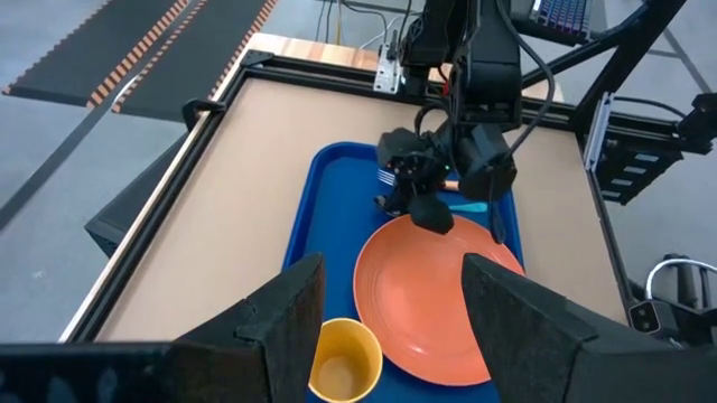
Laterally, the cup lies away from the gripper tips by 3.0 cm to the left.
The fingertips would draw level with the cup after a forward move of 28.4 cm.
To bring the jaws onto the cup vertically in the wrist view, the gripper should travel 31.2 cm down.
